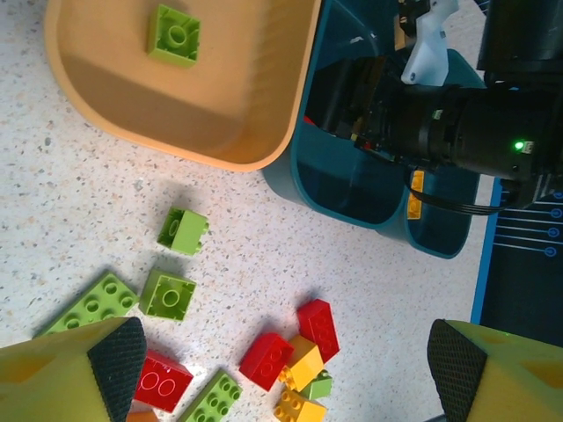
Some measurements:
Where would you grab the thin yellow-orange strip, its left or right side, to pull it out toward the nearest side edge of the image?
Answer: Right
To tow the thin yellow-orange strip closer to the centre of the photo, which side of it should the rope be tied to, right or left?
Answer: Left
